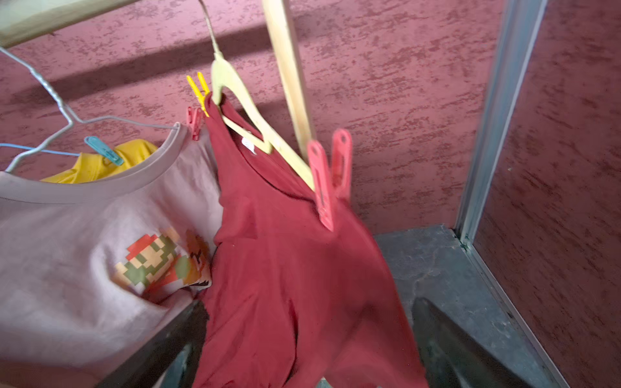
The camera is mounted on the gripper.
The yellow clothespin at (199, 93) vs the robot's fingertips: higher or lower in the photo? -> higher
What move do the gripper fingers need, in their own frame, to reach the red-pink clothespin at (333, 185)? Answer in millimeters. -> 15 millimeters to the right; 33 millimeters up; 54 millimeters forward
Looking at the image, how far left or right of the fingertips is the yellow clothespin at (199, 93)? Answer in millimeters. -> 154 millimeters to the left
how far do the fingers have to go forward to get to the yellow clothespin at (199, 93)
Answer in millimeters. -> 266 millimeters
